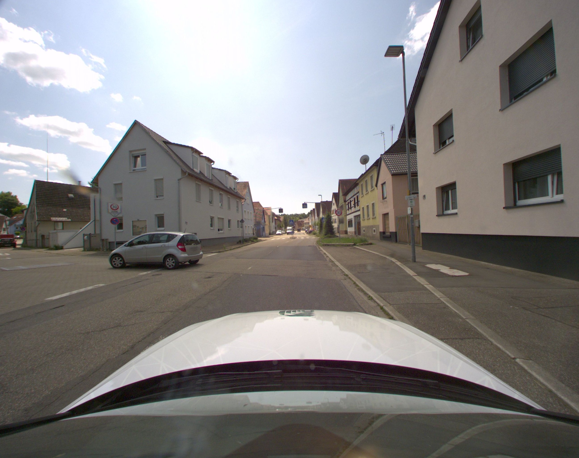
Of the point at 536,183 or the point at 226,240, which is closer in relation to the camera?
the point at 536,183

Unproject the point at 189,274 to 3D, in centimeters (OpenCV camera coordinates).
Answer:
(-366, 161, 760)

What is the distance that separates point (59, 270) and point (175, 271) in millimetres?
5497

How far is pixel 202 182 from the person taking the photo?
21544mm

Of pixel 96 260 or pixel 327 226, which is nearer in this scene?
pixel 96 260

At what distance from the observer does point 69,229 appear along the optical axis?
3122 cm

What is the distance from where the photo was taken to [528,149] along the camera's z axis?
5.51m

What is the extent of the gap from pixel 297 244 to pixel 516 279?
54.2ft

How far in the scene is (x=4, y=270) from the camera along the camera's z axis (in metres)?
9.50

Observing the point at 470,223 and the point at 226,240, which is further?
the point at 226,240

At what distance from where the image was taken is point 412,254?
32.1ft

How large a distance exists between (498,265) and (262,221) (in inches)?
1807

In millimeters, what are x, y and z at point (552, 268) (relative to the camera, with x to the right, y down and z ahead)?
(6098, 945, 5095)

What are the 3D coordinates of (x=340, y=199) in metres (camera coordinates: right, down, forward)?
(10.10, -6.04, 46.35)

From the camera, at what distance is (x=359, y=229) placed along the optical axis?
97.3ft

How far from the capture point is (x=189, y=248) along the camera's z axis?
9.24 meters

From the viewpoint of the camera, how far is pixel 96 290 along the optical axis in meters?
5.94

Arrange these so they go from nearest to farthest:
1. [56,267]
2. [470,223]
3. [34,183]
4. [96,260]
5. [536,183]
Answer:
[536,183], [470,223], [56,267], [96,260], [34,183]

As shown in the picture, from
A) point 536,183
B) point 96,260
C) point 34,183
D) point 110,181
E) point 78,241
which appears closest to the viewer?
point 536,183

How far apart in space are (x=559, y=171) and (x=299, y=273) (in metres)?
6.94

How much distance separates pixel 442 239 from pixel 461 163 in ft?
10.7

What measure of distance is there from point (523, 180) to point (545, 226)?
1891 mm

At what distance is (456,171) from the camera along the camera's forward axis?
8.38 meters
